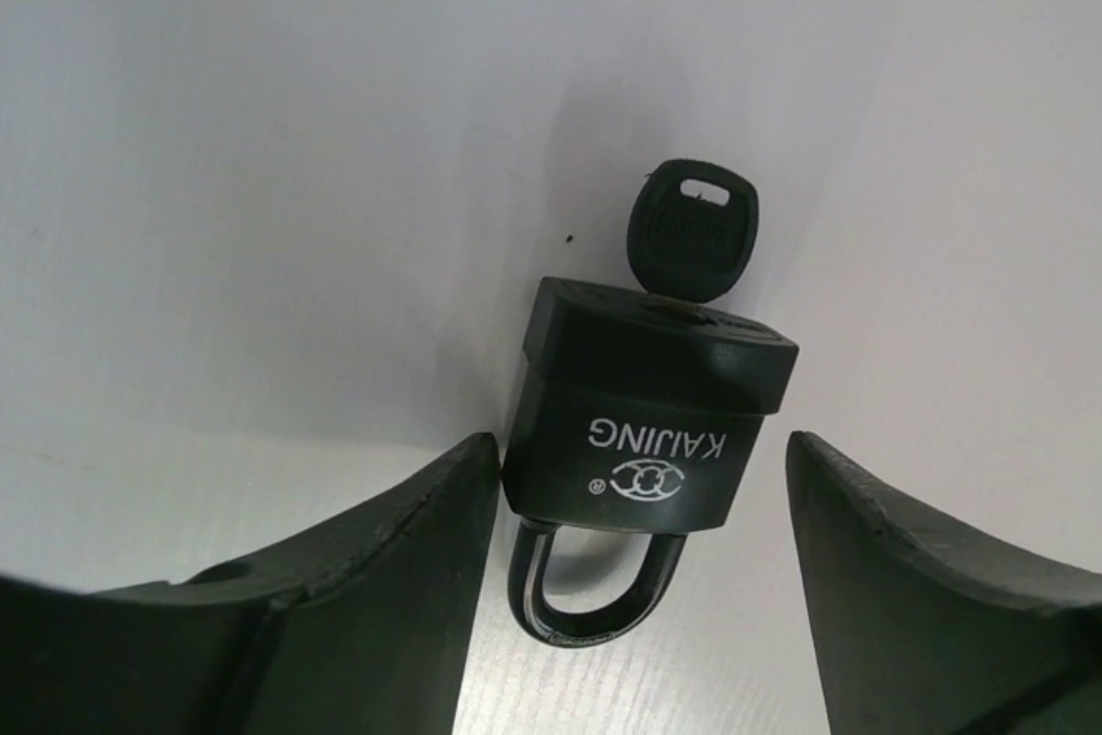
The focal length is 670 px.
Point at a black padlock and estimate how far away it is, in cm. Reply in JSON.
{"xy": [659, 371], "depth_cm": 12.9}
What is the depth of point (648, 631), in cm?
18.5
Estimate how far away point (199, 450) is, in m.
0.13
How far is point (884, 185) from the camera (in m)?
0.17
